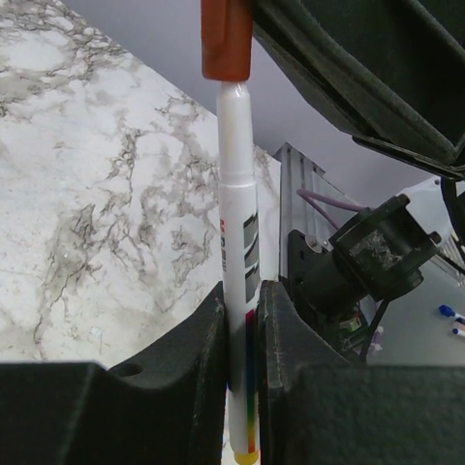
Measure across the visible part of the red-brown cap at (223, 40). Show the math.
True span ≈ 1.1 cm
Opposite edges: (201, 40), (251, 40)
Span in pixels = 251 - 201 = 50 px
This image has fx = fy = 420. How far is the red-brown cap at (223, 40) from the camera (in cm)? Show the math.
Distance from the camera = focal length · true span / span in pixels = 420 · 1.1 / 50 = 9.2 cm
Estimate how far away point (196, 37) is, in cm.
57.8
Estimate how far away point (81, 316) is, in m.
0.290
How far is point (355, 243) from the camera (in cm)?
40.5
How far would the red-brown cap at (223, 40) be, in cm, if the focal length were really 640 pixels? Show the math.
Distance from the camera = focal length · true span / span in pixels = 640 · 1.1 / 50 = 14.1 cm
